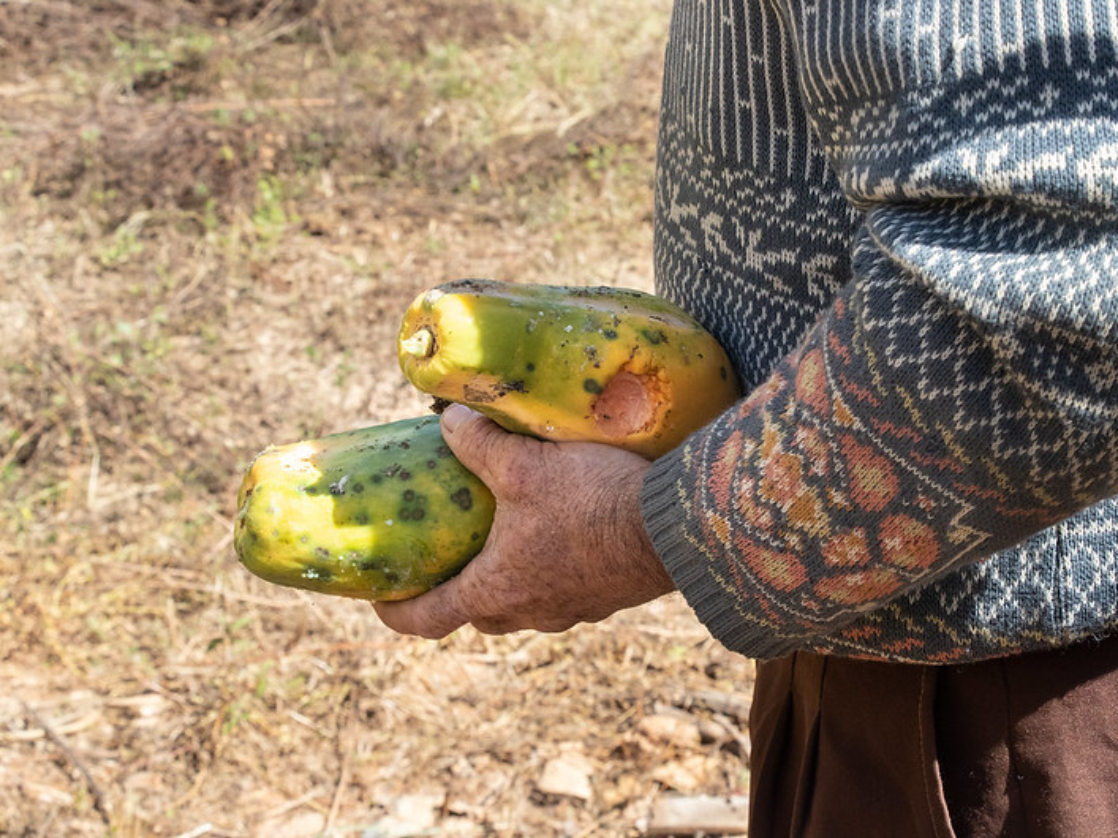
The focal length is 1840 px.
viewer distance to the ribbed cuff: 36.3 in.
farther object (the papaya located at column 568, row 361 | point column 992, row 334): The papaya located at column 568, row 361.
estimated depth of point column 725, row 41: 39.0 in.
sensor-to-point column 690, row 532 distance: 36.2 in.
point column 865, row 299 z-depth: 33.3 in.
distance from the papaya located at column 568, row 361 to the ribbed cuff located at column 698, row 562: 7.0 in.
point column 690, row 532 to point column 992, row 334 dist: 7.8 in.
